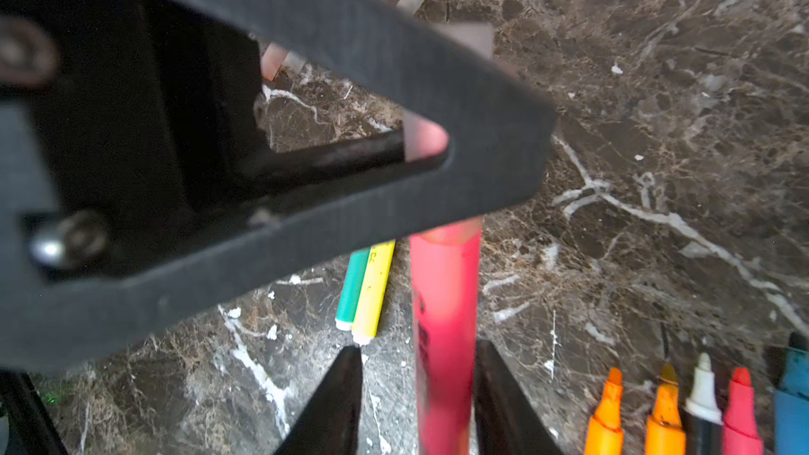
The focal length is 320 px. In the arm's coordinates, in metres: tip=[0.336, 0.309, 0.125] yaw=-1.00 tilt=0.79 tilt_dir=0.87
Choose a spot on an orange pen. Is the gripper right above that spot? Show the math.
Orange pen: pixel (606, 433)
Spot straight below the gripper: (417, 360)
Error right in the picture ~ 0.068 m
Error up in the picture ~ -0.047 m
Picture right, in the arm's axes = (cos(yaw), sin(yaw)) = (cos(-1.00), sin(-1.00)) = (0.540, -0.841)
Picture up, in the arm's axes = (-sin(yaw), cos(yaw)) = (0.841, 0.540)
Move = error right * picture right + error up * picture up = 0.068 * (0.540, -0.841) + (-0.047) * (0.841, 0.540) = (-0.003, -0.083) m
Target = tip + move = (0.336, 0.309) + (-0.003, -0.083) = (0.333, 0.226) m
Length of the move = sqrt((-0.003)**2 + (-0.083)**2) = 0.083 m
Lined up (within 0.02 m)? 0.083 >= 0.02, so no
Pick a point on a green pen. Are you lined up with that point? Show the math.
Green pen: pixel (350, 296)
Spot straight below the gripper: (417, 360)
Error right in the picture ~ -0.077 m
Error up in the picture ~ 0.011 m
Picture right, in the arm's axes = (cos(yaw), sin(yaw)) = (cos(-1.00), sin(-1.00)) = (0.540, -0.841)
Picture up, in the arm's axes = (-sin(yaw), cos(yaw)) = (0.841, 0.540)
Move = error right * picture right + error up * picture up = -0.077 * (0.540, -0.841) + 0.011 * (0.841, 0.540) = (-0.032, 0.071) m
Target = tip + move = (0.336, 0.309) + (-0.032, 0.071) = (0.304, 0.380) m
Length of the move = sqrt((-0.032)**2 + 0.071**2) = 0.078 m
Lined up (within 0.02 m)? 0.078 >= 0.02, so no
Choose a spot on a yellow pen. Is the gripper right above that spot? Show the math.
Yellow pen: pixel (359, 327)
Spot straight below the gripper: (417, 360)
Error right in the picture ~ -0.069 m
Error up in the picture ~ -0.006 m, ignoring height (the point only appears above the landing spot because of the viewpoint)
Picture right, in the arm's axes = (cos(yaw), sin(yaw)) = (cos(-1.00), sin(-1.00)) = (0.540, -0.841)
Picture up, in the arm's axes = (-sin(yaw), cos(yaw)) = (0.841, 0.540)
Move = error right * picture right + error up * picture up = -0.069 * (0.540, -0.841) + (-0.006) * (0.841, 0.540) = (-0.042, 0.055) m
Target = tip + move = (0.336, 0.309) + (-0.042, 0.055) = (0.294, 0.364) m
Length of the move = sqrt((-0.042)**2 + 0.055**2) = 0.069 m
Lined up (within 0.02 m)? 0.069 >= 0.02, so no
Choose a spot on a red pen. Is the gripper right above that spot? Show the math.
Red pen: pixel (737, 413)
Spot straight below the gripper: (417, 360)
Error right in the picture ~ 0.125 m
Error up in the picture ~ -0.034 m
Picture right, in the arm's axes = (cos(yaw), sin(yaw)) = (cos(-1.00), sin(-1.00)) = (0.540, -0.841)
Picture up, in the arm's axes = (-sin(yaw), cos(yaw)) = (0.841, 0.540)
Move = error right * picture right + error up * picture up = 0.125 * (0.540, -0.841) + (-0.034) * (0.841, 0.540) = (0.039, -0.123) m
Target = tip + move = (0.336, 0.309) + (0.039, -0.123) = (0.375, 0.186) m
Length of the move = sqrt(0.039**2 + (-0.123)**2) = 0.129 m
Lined up (within 0.02 m)? 0.129 >= 0.02, so no
